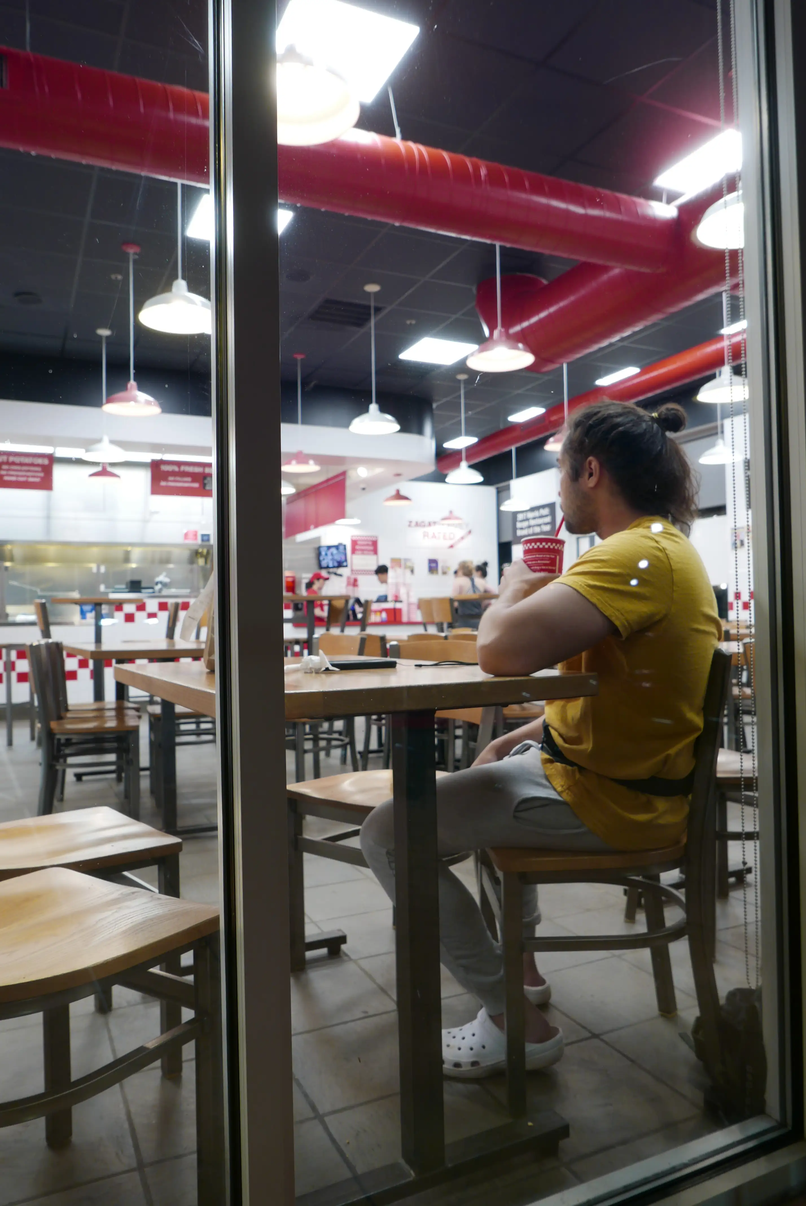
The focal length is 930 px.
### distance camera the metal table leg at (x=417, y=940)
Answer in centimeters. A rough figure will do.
Approximately 153 centimeters.

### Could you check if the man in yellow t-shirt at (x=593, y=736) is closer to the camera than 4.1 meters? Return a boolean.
True

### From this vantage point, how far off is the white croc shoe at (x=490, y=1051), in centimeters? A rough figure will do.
Approximately 165 centimeters.

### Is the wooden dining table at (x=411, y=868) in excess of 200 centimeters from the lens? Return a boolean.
False

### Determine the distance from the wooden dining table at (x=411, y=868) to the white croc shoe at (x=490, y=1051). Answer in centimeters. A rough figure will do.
Approximately 40 centimeters.

